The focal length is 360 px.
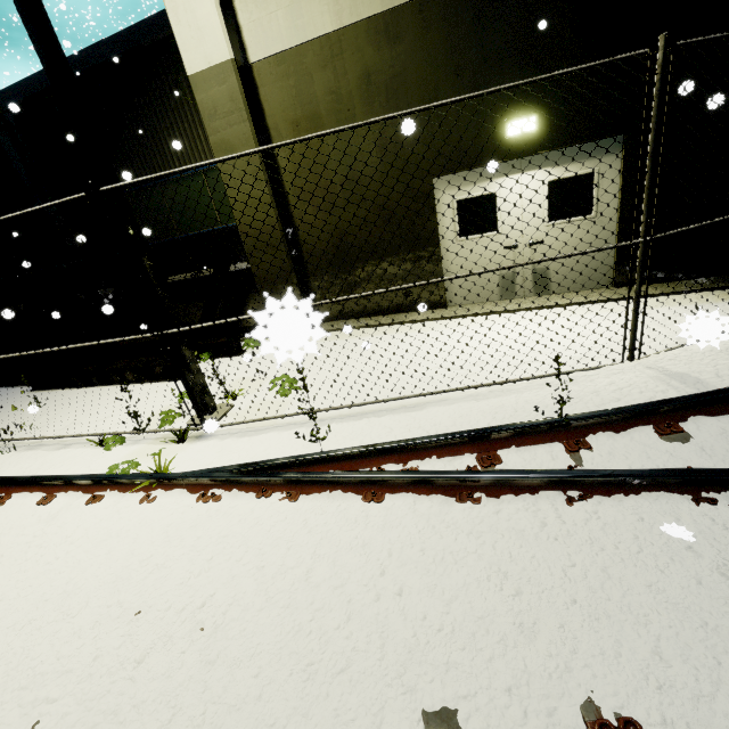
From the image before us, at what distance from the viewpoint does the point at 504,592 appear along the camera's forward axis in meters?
2.16

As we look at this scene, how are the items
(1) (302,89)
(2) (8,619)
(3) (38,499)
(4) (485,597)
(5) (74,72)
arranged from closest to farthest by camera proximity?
(4) (485,597)
(2) (8,619)
(3) (38,499)
(1) (302,89)
(5) (74,72)

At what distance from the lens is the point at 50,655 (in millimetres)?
2416

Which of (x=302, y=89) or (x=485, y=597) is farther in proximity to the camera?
(x=302, y=89)

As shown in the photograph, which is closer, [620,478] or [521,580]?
[521,580]

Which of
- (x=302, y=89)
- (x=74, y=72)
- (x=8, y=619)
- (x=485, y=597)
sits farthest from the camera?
(x=74, y=72)

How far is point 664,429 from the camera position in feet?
9.81

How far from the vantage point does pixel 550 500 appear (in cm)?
267

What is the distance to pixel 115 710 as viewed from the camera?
2.03m

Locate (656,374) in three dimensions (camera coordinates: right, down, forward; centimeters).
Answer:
(304, 10, 379)

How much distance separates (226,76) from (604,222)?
7.06 metres

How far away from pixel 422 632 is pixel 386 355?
4.45m

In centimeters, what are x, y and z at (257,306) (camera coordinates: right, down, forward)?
(-259, -140, 885)

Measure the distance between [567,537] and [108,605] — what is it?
3.29m

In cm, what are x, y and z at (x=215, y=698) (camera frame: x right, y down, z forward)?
(-81, 182, 199)

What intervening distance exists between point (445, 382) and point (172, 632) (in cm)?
382

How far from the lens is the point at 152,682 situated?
6.98 ft

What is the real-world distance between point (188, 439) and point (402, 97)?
21.2ft

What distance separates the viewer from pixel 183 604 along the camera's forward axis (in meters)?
2.55

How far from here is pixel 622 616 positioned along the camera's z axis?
194 cm

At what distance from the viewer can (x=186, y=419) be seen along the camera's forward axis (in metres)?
5.57

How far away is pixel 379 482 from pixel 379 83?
260 inches

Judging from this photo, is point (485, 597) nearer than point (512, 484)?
Yes
